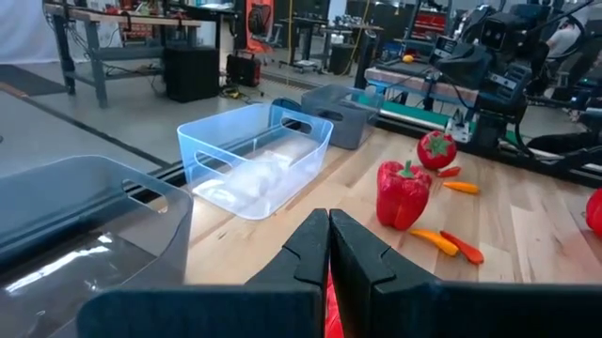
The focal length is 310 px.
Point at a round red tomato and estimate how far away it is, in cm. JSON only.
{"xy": [437, 150], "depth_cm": 52.7}
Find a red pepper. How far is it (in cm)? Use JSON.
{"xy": [404, 182], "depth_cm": 34.8}
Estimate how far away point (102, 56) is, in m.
3.06
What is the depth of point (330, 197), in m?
0.43
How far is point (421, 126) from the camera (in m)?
0.75
